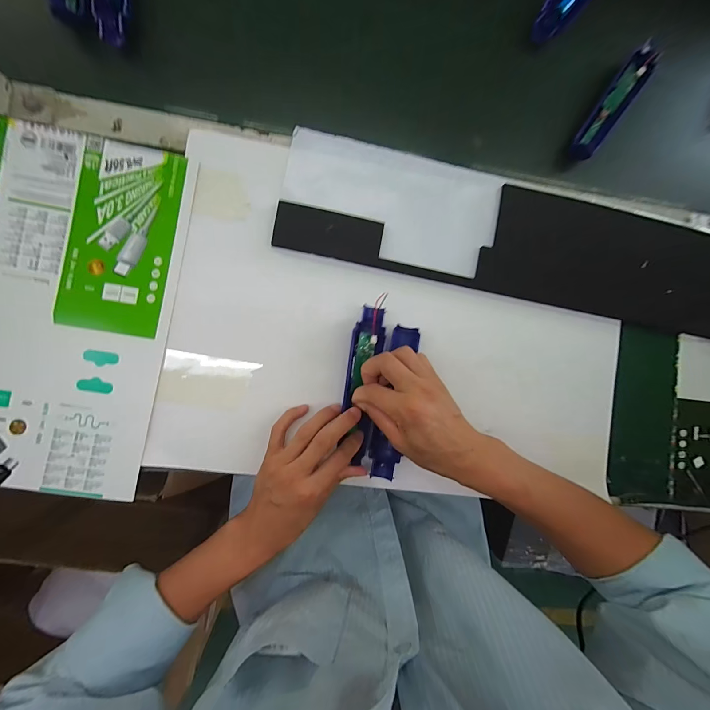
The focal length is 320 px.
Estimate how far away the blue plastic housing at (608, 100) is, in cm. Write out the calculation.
Opposite edges: (653, 48), (572, 159)
Actual size: about 17.3 cm
Size in the image = sqrt((653 - 572)^2 + (159 - 48)^2) = 137 px
Depth = focal length * actual size / size in the image = 320 * 17.3 / 137 = 40.4 cm
